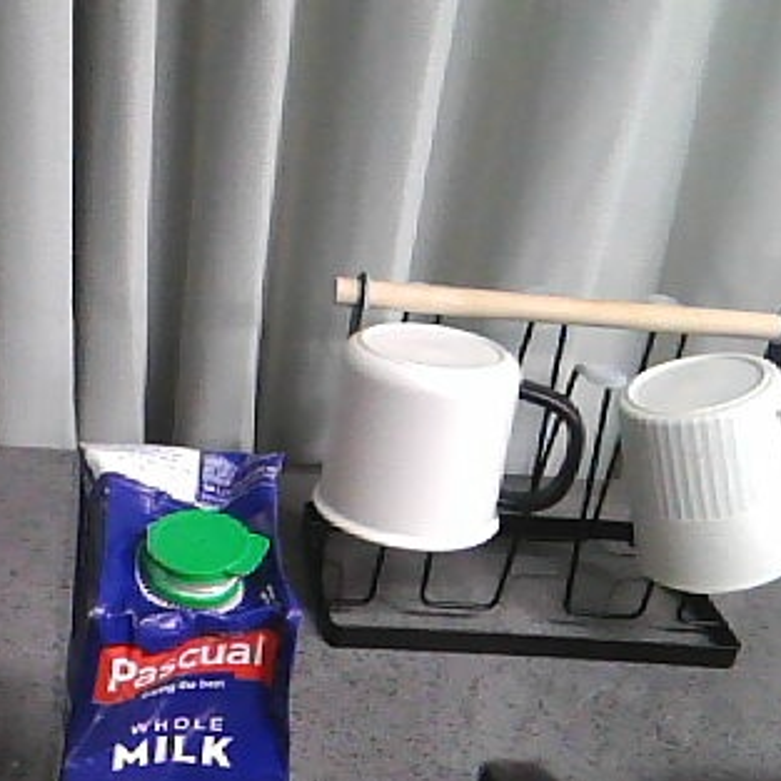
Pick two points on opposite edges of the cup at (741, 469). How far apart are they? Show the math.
True size ≈ 11.4 cm
Edges: (732, 352), (751, 584)
Size in the image = √((751 − 732)² + (584 − 352)²) = 233 px
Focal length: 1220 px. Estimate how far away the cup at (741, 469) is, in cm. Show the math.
Distance = focal length × true size / size in the image = 1220 × 11.4 / 233 = 59.7 cm
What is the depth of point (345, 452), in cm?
59.5
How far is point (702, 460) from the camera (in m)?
0.584
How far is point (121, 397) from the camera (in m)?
0.790
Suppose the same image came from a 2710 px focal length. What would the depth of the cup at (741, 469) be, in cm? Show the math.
Distance = focal length × true size / size in the image = 2710 × 11.4 / 233 = 132.6 cm
